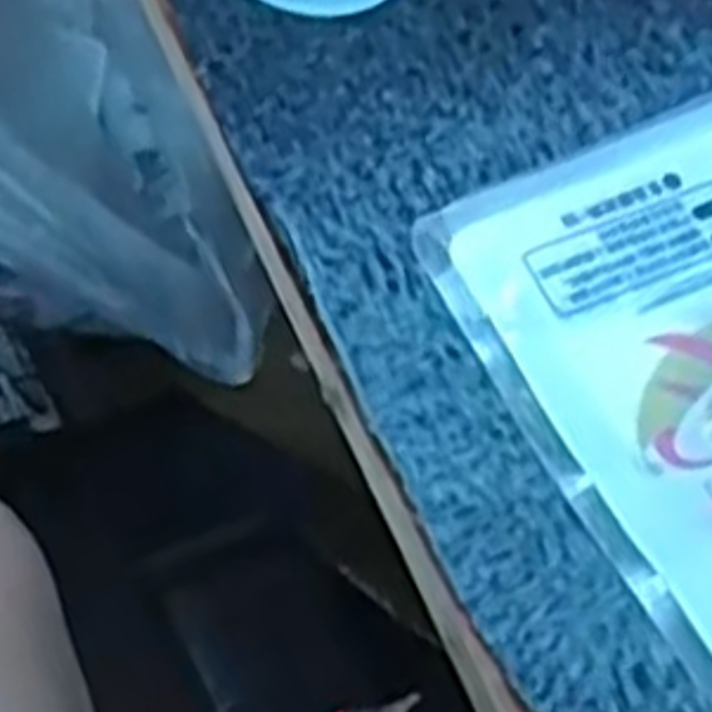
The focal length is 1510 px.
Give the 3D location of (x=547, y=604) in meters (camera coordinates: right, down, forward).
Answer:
(0.048, 0.062, 0.385)

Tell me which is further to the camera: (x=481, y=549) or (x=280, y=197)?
(x=280, y=197)

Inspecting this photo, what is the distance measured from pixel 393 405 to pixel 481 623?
2.58 inches

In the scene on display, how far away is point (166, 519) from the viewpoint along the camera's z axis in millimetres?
1023

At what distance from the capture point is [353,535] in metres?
1.007

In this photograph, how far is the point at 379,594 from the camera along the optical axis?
0.989 m

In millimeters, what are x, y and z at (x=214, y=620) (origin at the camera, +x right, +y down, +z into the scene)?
(-93, 173, 985)

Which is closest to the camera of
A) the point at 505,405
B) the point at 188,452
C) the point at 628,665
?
the point at 628,665

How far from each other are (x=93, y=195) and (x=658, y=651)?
0.483 m

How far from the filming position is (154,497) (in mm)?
1036

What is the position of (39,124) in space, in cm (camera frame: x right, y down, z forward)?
(-16.4, -12.0, 77.1)

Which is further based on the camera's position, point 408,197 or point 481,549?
point 408,197

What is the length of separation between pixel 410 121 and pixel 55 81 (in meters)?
0.353

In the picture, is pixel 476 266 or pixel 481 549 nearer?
pixel 481 549

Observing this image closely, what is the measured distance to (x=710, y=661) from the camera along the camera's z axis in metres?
0.380

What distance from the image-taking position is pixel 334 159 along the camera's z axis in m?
0.457

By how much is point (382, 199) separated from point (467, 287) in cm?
4.2

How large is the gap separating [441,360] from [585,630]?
0.279 feet

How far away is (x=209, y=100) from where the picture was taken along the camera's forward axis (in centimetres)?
46.8

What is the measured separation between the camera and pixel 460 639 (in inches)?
14.98

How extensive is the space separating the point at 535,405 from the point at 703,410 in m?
0.045

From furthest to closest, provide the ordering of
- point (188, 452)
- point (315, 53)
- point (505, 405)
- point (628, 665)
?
point (188, 452)
point (315, 53)
point (505, 405)
point (628, 665)

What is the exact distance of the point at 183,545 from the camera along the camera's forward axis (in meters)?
1.012
